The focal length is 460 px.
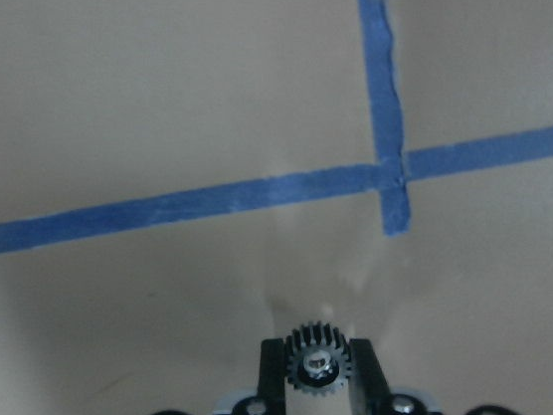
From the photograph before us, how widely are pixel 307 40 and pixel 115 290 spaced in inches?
4.11

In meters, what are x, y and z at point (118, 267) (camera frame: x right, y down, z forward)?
(-0.054, 0.020, 0.158)

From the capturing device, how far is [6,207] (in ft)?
0.492

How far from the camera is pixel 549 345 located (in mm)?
173

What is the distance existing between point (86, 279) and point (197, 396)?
61mm

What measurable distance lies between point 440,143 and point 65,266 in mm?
131

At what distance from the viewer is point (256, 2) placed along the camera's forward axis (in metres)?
0.134

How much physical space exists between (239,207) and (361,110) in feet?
0.164

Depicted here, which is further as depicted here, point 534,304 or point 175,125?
point 534,304

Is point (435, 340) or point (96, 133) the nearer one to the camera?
point (96, 133)

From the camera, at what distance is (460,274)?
0.163 metres

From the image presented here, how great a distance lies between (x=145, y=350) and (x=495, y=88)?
148mm

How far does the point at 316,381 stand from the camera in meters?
0.134

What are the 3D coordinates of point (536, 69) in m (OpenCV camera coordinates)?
(0.081, -0.043, 0.142)

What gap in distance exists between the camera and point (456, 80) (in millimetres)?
142

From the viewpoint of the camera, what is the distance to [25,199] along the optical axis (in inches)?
5.88

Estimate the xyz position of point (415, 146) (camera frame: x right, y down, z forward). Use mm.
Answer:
(45, -20, 148)

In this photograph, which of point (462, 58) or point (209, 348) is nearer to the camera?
point (462, 58)

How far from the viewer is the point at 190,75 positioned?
139 mm

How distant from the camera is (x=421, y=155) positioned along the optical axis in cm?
14.9

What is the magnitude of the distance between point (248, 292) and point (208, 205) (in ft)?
0.112
